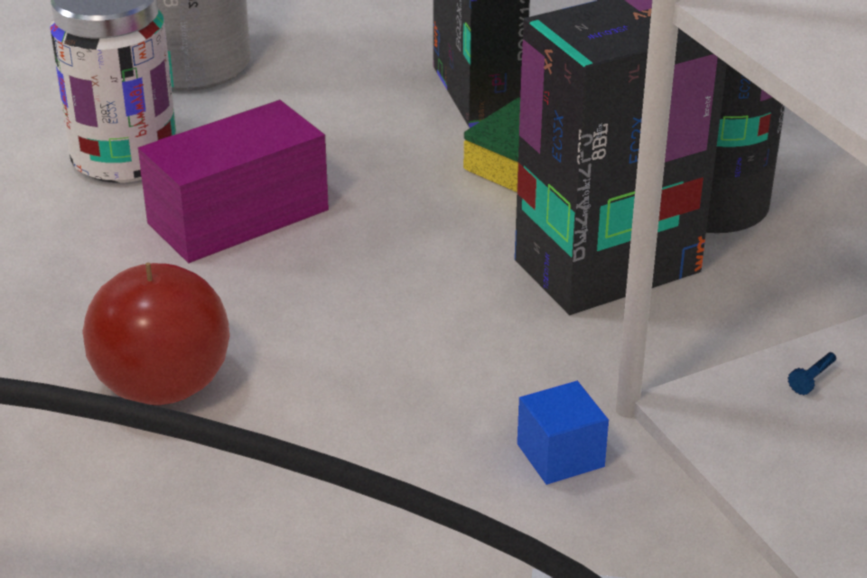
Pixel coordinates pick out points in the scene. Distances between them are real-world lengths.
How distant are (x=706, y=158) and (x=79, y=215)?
0.387 metres

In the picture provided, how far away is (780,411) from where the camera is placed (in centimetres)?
83.8

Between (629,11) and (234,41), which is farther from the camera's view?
(234,41)

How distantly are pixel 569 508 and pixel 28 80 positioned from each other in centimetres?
55.7

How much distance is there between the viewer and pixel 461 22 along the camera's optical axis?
41.86 inches

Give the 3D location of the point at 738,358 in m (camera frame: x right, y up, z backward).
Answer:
(0.165, -0.038, -0.872)

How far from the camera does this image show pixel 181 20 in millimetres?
1090

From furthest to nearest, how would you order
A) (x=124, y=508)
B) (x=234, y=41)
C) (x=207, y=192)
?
1. (x=234, y=41)
2. (x=207, y=192)
3. (x=124, y=508)

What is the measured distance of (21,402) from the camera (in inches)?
24.02

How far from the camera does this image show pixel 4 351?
89.2 centimetres

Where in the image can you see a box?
(601,148)

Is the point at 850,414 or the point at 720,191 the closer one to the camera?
the point at 850,414

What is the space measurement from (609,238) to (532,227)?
2.00 inches

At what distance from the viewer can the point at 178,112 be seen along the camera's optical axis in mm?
1104

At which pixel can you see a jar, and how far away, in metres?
(112, 83), 0.983 metres

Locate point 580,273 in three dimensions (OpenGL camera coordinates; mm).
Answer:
(82, 9, -904)

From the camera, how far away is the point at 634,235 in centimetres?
78.3

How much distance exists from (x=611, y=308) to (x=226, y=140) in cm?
25.2

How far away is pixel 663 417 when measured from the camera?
83.3 cm
